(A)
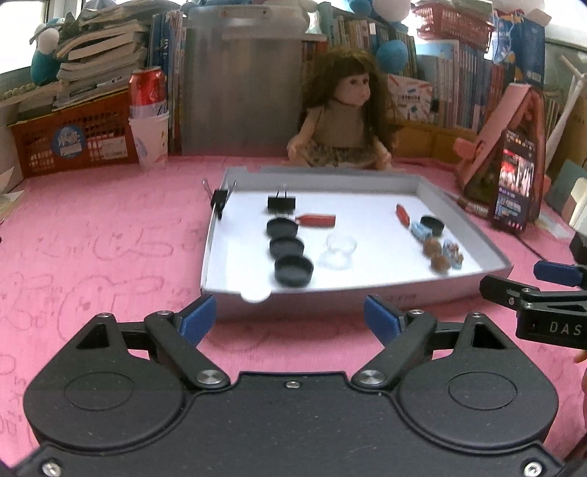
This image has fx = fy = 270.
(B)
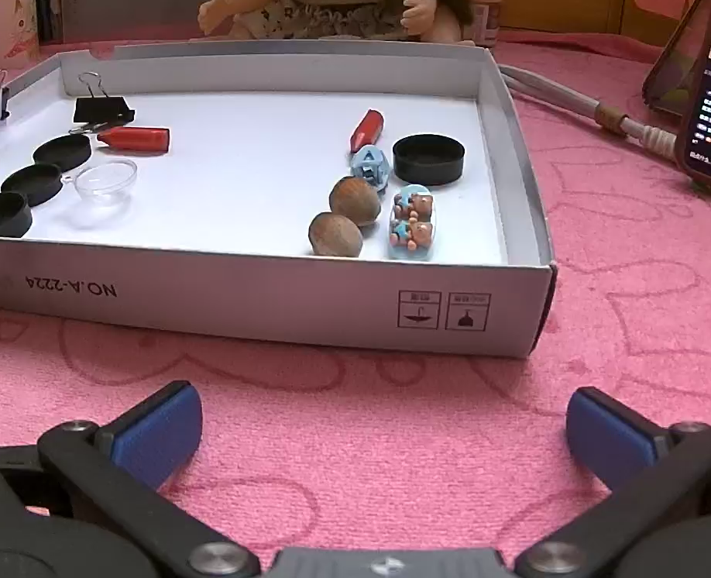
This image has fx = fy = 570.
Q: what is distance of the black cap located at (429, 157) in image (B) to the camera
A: The black cap located at (429, 157) in image (B) lies at roughly 10.4 in from the camera.
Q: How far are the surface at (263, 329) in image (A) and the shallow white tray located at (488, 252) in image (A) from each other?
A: The shallow white tray located at (488, 252) in image (A) lies at a distance from the surface at (263, 329) in image (A) of about 10.4 in.
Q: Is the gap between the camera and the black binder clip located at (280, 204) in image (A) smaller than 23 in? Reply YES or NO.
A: YES.
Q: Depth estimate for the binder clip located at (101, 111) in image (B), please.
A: In camera coordinates, the binder clip located at (101, 111) in image (B) has a depth of 12.0 in.
